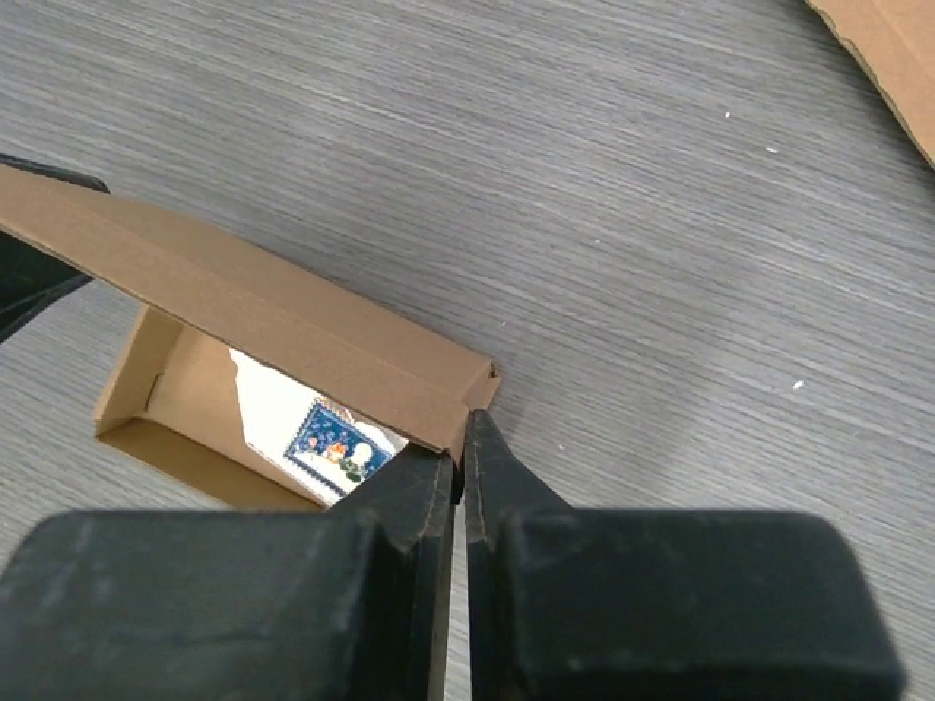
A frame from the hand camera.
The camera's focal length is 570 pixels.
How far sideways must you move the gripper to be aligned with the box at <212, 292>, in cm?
It's 5.3cm to the left.
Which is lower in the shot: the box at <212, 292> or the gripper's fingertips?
The gripper's fingertips are lower in the shot.
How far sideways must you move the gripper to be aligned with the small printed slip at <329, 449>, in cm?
It's 5.2cm to the left.
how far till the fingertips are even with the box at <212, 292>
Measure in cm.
Looks like 0.7cm.
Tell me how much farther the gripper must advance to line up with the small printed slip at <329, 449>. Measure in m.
0.032m more.
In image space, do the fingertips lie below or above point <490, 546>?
In the image, the fingertips are above point <490, 546>.
